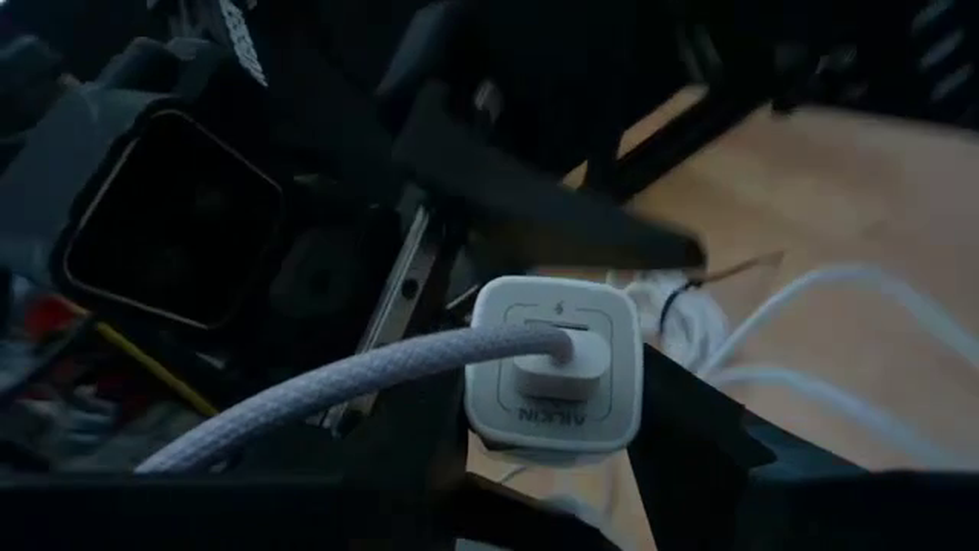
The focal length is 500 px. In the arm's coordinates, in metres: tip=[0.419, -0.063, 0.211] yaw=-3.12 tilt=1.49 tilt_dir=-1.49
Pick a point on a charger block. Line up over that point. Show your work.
Charger block: at (554, 433)
Where the gripper would land: below the image
Gap right in the image ≈ 0.003 m
Gap up in the image ≈ -0.029 m (measured in the arm's xy plane; from this camera angle, the point appears above the landing spot)
Image right, in the arm's axes = (cos(yaw), sin(yaw)) = (cos(-3.12), sin(-3.12)) = (-1.000, -0.022)
Image up, in the arm's axes = (-sin(yaw), cos(yaw)) = (0.022, -1.000)
Move = gap right * image right + gap up * image up = 0.003 * (-1.000, -0.022) + (-0.029) * (0.022, -1.000) = (-0.004, 0.029) m
Goal = tip + move = (0.419, -0.063) + (-0.004, 0.029) = (0.415, -0.034) m
Distance to move = sqrt((-0.004)^2 + 0.029^2) = 0.029 m
Lined up already (within 0.02 m)? 0.029 >= 0.02, so no
